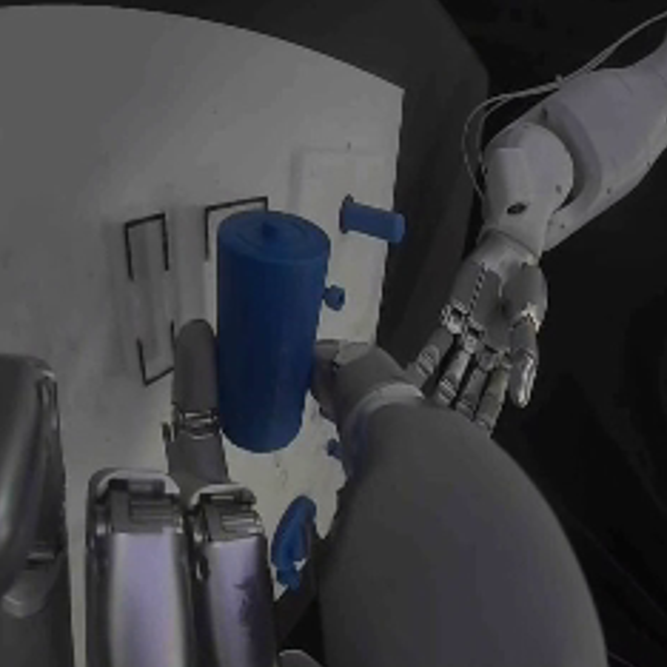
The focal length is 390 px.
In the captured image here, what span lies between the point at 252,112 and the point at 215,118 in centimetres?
2.5

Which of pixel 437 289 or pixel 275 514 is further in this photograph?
pixel 437 289

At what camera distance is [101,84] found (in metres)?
0.113

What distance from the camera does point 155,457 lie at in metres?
0.172

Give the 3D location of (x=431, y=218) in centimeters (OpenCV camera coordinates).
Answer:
(12.1, -11.6, 47.0)

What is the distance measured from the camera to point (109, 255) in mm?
130

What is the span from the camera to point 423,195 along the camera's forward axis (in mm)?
427

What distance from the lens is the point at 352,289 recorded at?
316 mm

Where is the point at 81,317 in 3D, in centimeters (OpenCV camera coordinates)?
(-9.3, -0.8, 12.4)

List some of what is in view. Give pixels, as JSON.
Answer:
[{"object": "blue cylinder", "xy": [263, 323]}]

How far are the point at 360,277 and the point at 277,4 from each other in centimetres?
18.5

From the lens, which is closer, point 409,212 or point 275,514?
point 275,514

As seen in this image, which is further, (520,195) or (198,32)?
(520,195)

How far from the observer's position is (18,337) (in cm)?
10.3

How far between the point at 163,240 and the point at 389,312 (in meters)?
0.290

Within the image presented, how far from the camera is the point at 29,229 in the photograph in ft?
0.334

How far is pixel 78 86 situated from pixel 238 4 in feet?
0.285

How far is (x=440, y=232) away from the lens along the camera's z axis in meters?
0.521
